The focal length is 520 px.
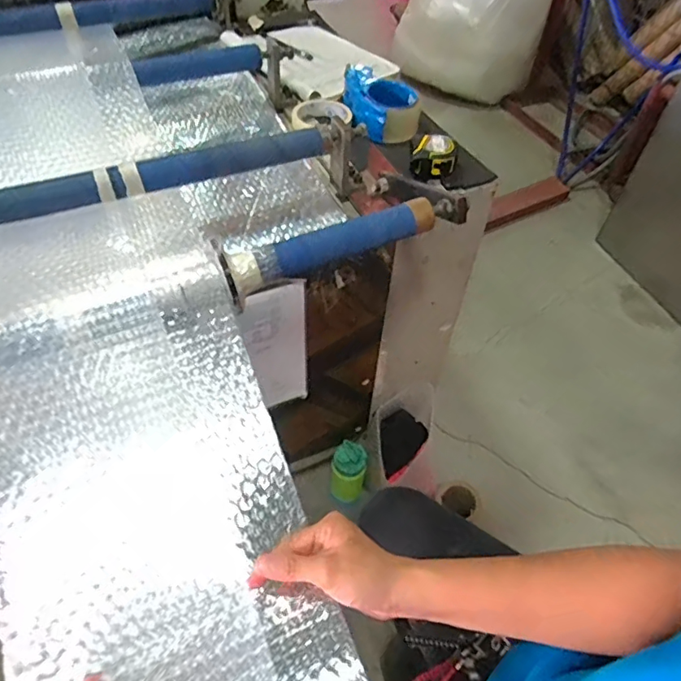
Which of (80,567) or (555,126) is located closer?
(80,567)

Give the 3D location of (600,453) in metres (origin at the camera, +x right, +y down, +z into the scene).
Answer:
(0.685, 0.298, 1.361)

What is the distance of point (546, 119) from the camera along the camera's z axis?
226.0 cm

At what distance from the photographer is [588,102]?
235.0 centimetres

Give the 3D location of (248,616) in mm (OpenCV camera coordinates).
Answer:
(-69, 208, 389)

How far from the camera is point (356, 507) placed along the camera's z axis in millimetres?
1187

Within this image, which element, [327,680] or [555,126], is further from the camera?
[555,126]

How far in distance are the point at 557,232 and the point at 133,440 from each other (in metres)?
1.806

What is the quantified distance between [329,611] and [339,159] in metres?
0.526

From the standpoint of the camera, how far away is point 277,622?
388 mm

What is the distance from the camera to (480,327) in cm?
165.3

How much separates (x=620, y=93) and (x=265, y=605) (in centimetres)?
267.0

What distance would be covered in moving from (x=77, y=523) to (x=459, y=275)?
0.702m

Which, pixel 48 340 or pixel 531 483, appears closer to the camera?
pixel 48 340

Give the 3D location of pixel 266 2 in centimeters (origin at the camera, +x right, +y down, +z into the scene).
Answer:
(-16.1, -73.1, 111.7)

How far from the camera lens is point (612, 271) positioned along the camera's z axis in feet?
5.830

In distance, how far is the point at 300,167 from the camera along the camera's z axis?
2.418ft

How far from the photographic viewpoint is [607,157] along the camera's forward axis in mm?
1964

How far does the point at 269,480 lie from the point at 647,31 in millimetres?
2646

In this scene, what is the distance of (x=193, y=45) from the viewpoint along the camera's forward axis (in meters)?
1.018

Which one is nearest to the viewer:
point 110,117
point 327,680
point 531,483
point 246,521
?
point 327,680

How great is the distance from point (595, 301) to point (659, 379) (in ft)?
1.075

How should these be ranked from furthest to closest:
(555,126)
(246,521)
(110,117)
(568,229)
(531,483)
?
1. (555,126)
2. (568,229)
3. (531,483)
4. (110,117)
5. (246,521)
